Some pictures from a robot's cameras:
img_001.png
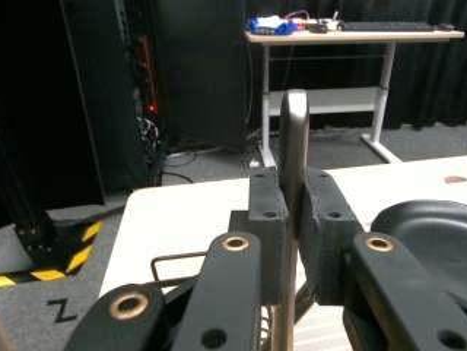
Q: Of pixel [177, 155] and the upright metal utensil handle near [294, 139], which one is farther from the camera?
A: Pixel [177, 155] is deeper.
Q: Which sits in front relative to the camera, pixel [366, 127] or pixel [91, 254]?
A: That would be pixel [91, 254].
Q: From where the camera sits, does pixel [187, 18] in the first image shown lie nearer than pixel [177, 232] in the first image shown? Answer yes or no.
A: no
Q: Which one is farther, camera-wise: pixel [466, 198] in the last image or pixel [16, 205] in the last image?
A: Pixel [16, 205] in the last image, by depth.
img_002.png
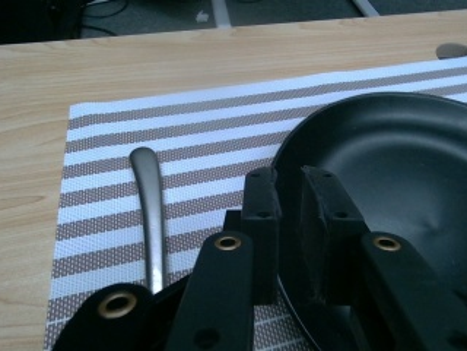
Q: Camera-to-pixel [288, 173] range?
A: Its depth is about 0.19 m.
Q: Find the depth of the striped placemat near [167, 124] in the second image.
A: It's about 0.25 m away.
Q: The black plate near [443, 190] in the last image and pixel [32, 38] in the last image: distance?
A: It's about 1.42 m.
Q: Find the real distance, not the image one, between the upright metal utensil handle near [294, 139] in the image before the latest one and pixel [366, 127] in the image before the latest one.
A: approx 2.39 m
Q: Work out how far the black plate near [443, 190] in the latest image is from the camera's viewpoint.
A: Depth: 0.20 m.
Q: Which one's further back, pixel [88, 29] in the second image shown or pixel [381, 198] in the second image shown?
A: My answer is pixel [88, 29] in the second image shown.
